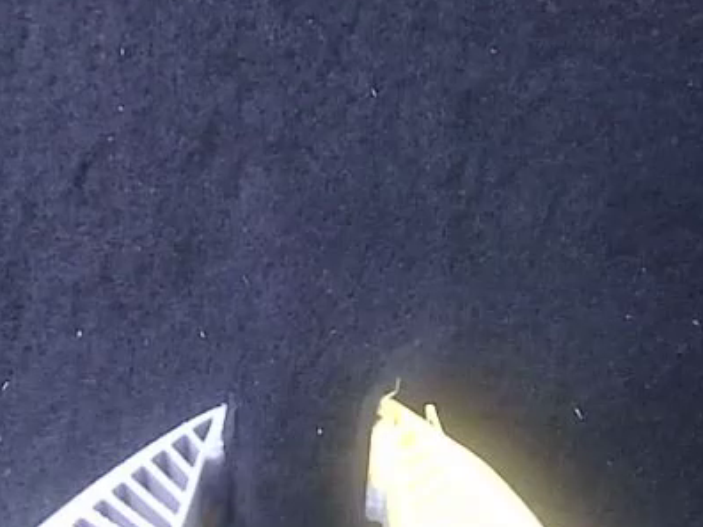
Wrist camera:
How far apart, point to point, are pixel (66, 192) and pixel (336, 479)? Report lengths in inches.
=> 3.3 inches.
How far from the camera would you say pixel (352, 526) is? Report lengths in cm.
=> 15.0 centimetres.
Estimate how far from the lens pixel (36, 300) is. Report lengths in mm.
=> 165 millimetres.
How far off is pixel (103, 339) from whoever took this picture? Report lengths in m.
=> 0.162 metres.
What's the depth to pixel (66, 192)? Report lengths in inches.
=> 6.8 inches.
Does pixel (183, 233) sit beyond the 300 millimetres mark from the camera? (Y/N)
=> N.
